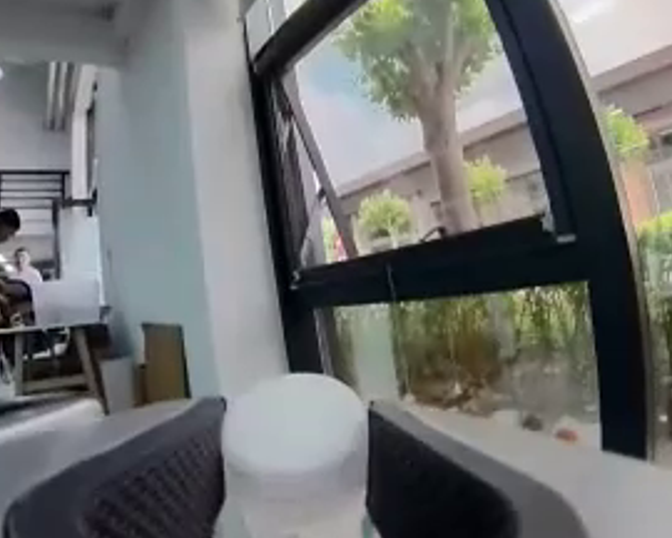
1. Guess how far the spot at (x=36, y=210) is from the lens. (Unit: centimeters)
Depth: 520.4 cm.
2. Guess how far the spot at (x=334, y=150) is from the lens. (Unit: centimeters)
Depth: 107.6 cm.
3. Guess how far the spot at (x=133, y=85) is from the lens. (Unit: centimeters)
Depth: 163.1 cm.
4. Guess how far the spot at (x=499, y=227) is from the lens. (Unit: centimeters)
Depth: 67.5 cm.
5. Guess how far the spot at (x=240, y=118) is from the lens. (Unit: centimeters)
Depth: 117.1 cm.
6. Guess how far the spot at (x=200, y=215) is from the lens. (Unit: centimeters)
Depth: 104.9 cm.
